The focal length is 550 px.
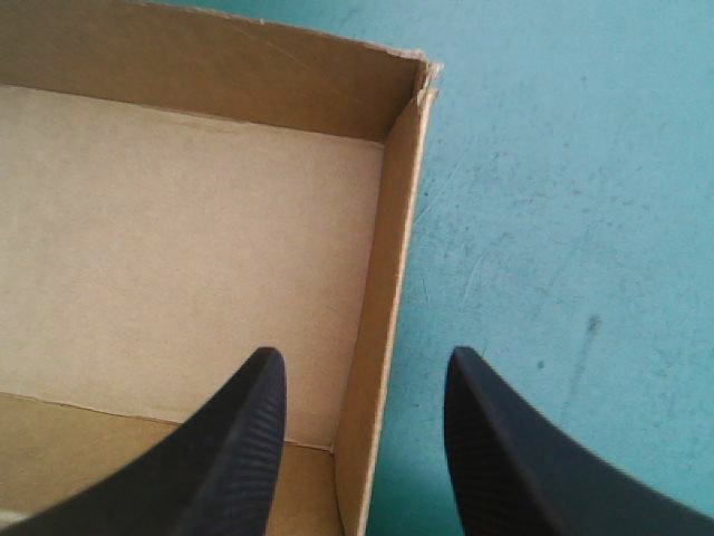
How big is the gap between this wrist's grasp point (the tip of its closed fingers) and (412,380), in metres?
0.20

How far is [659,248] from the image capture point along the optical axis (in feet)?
1.04

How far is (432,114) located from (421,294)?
0.351 ft

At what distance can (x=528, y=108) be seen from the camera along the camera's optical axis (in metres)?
0.33

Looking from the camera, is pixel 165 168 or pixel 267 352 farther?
pixel 165 168

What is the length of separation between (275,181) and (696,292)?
0.798 feet

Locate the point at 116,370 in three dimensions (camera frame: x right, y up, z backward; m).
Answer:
(-0.124, -0.066, -0.287)

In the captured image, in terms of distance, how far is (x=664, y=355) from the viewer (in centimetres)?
30.9

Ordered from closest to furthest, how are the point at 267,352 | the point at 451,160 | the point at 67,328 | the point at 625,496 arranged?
the point at 625,496 < the point at 267,352 < the point at 67,328 < the point at 451,160

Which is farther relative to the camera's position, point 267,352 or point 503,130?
point 503,130

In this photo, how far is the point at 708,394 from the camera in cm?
30.6

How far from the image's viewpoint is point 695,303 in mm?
312

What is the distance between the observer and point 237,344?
0.29 m

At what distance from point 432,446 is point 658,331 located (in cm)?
14.2

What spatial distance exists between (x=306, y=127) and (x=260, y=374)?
0.21 meters

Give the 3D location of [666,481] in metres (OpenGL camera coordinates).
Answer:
(0.168, -0.130, -0.301)

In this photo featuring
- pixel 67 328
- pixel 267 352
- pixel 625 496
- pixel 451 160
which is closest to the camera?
pixel 625 496

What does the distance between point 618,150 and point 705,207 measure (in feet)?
0.19

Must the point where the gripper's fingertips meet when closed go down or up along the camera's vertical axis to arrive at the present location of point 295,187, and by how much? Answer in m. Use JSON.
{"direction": "up", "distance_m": 0.062}

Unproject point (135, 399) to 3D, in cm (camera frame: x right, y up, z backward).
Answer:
(-11.4, -8.1, -28.6)

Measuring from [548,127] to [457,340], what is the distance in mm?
135

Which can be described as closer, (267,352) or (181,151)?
(267,352)

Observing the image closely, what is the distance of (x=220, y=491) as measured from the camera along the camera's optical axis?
0.07m

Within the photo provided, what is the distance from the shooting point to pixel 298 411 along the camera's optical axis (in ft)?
0.95

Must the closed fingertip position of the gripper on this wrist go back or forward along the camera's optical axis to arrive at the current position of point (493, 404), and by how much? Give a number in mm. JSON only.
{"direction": "back", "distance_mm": 30}

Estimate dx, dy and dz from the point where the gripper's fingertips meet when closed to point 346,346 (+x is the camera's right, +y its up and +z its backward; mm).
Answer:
(-6, -23, -169)

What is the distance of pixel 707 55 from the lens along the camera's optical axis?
1.079 feet
